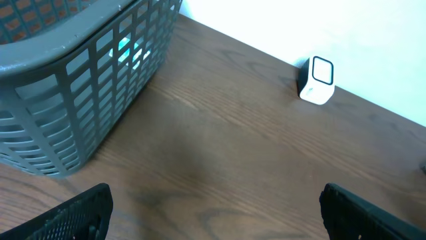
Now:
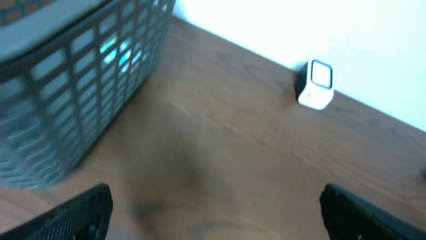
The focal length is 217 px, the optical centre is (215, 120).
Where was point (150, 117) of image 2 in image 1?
[158, 111]
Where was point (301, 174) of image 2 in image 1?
[302, 166]
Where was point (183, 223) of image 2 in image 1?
[191, 209]
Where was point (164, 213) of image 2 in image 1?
[173, 200]
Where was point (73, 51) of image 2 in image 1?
[97, 50]
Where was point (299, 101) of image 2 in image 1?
[301, 96]
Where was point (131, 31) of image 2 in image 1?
[143, 31]
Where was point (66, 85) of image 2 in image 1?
[90, 80]
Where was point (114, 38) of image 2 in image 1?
[129, 37]
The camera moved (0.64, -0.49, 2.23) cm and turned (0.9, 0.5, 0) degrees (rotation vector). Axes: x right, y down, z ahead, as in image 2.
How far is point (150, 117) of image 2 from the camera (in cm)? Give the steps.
Match in image 1: (158, 111)
Lens distortion: small
With the camera's turn undone = (158, 111) rotated by (-0.9, -0.5, 0) degrees = (156, 114)
Shift in x = 156 - 150 = 6 px, too small to triangulate
Depth by eye: about 43.3 cm
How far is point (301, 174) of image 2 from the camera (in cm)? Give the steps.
Match in image 1: (302, 166)
Lens distortion: small
With the camera's turn undone = (302, 166) rotated by (-0.9, -0.5, 0) degrees = (300, 169)
Shift in y = 169 - 174 = -5 px, too small to triangulate
Depth by eye: about 47.4 cm
